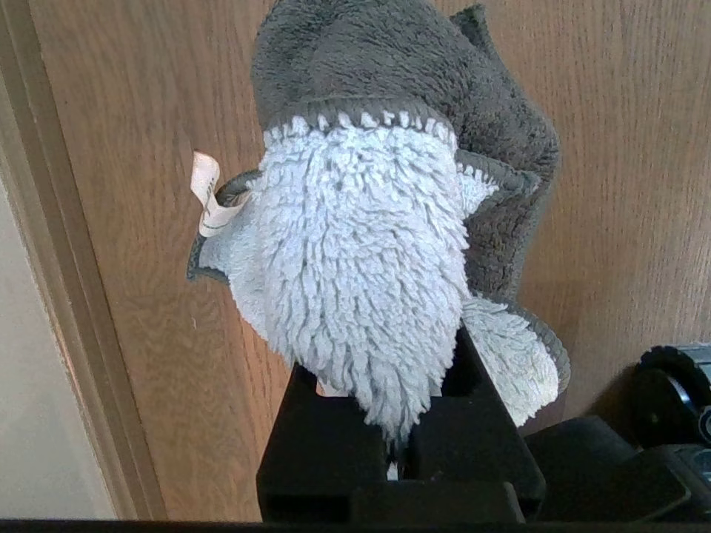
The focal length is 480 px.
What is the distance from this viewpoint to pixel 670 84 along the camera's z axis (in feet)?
1.42

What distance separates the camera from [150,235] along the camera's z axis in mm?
468

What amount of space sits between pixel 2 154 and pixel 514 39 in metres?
0.42

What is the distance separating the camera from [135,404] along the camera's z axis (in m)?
0.55

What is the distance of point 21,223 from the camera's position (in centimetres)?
38.3

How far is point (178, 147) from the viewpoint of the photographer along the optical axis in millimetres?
436

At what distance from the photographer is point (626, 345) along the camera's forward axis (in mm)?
537

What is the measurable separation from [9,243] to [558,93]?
476 millimetres

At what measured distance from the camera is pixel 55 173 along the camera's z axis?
16.27 inches

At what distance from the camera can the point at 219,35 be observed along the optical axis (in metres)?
0.40

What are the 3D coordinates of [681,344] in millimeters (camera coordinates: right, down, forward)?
(350, 84, 536)

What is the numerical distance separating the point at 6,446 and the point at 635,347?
0.61 m

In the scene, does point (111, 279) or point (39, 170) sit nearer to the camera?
point (39, 170)

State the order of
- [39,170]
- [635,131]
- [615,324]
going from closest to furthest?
[39,170] → [635,131] → [615,324]

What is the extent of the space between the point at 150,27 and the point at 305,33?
0.34 meters

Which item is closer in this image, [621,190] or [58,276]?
[58,276]

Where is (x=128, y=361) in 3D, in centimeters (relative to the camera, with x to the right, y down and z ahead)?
(-25.3, 10.6, 52.3)
